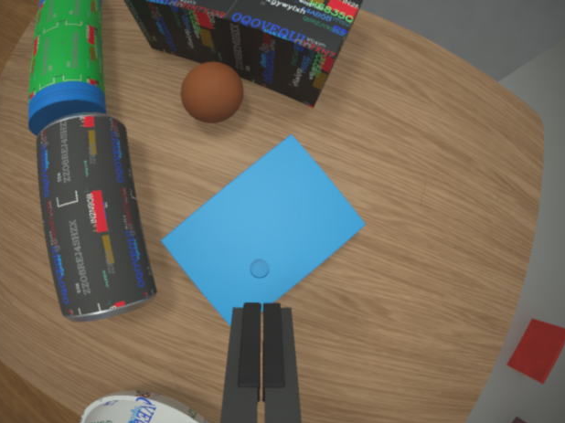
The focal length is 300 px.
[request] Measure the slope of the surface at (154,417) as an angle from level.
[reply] approximately 0 degrees
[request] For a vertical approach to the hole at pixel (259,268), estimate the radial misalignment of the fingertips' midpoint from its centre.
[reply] approximately 1.0 centimeters
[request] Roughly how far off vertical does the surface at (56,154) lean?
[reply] approximately 89 degrees
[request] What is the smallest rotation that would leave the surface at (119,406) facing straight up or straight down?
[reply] approximately 44 degrees
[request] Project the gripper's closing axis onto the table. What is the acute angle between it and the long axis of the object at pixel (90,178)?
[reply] approximately 76 degrees
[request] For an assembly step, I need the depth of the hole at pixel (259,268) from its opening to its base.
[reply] approximately 0.4 centimeters
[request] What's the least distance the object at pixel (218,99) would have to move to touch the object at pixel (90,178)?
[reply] approximately 4.2 centimeters
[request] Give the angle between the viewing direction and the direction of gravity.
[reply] approximately 6 degrees
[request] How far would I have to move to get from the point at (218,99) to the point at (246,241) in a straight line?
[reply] approximately 8.9 centimeters
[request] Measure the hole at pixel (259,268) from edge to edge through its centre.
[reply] approximately 1.2 centimeters
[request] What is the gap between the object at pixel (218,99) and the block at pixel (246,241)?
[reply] approximately 3.7 centimeters
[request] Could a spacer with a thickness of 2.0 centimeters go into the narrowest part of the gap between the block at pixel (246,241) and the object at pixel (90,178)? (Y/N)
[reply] N
